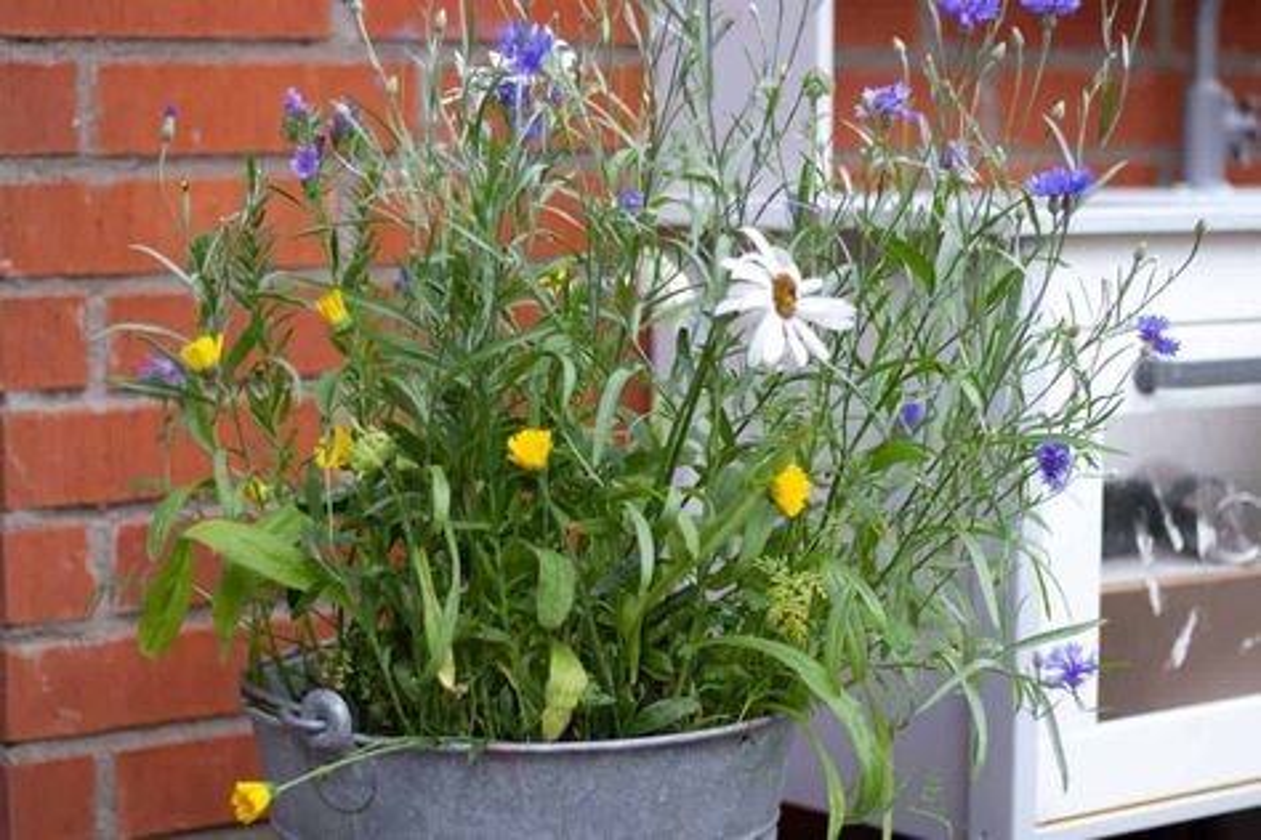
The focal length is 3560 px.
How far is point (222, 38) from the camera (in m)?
2.272
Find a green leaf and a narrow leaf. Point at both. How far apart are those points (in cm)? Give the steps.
Green leaf: pixel (839, 711), depth: about 180.6 cm
Narrow leaf: pixel (166, 602), depth: about 187.8 cm
Difference across the image: about 35.4 cm
Depth difference = 187.8 - 180.6 = 7.2 cm
Total distance = sqrt(difference across the image^2 + depth difference^2) = sqrt(35.4^2 + 7.2^2) = 36.1 cm
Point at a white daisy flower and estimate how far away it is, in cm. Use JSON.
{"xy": [780, 307], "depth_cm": 176.7}
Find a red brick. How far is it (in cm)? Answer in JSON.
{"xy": [211, 99], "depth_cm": 226.8}
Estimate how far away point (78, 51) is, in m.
2.205
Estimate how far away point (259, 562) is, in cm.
180.8
